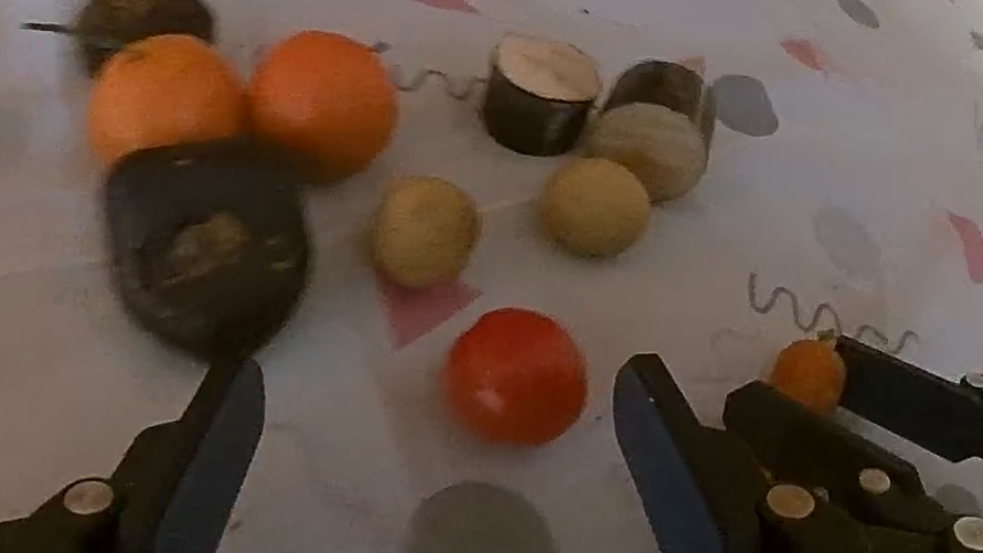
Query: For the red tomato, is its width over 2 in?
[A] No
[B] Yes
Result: A
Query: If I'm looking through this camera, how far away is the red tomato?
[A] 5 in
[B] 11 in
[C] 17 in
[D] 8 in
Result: A
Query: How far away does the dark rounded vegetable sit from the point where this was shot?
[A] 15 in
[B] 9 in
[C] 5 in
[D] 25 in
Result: C
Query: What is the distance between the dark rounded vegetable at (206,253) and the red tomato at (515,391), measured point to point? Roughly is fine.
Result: 3 in
